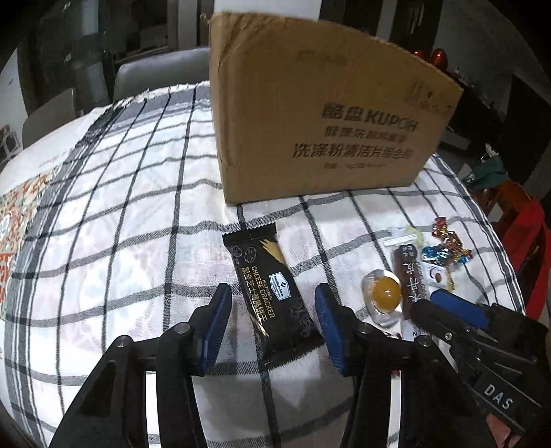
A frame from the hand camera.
1. Is it more than 0.05 metres from the camera to the surface at column 233, row 63?
1. Yes
2. No
1
2. Which is closer: the surface at column 153, row 219, the surface at column 408, row 337?
1. the surface at column 408, row 337
2. the surface at column 153, row 219
1
3. is the surface at column 133, row 276 closer than 0.2 metres to the camera
1. Yes
2. No
1
4. I'm wondering how far the surface at column 408, row 337 is from the surface at column 133, row 276.
1. 0.211 metres
2. 0.098 metres
3. 0.046 metres
1
